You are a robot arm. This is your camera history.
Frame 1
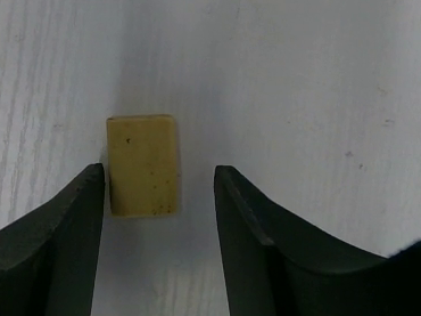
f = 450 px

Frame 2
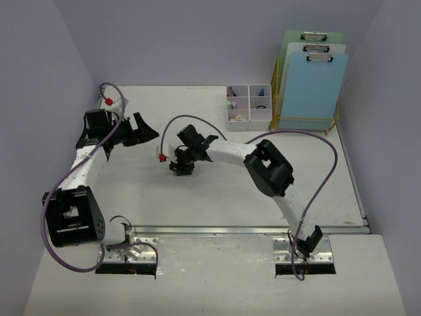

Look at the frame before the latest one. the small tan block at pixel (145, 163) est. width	2.2 cm.
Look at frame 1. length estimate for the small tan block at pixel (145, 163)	3.3 cm.
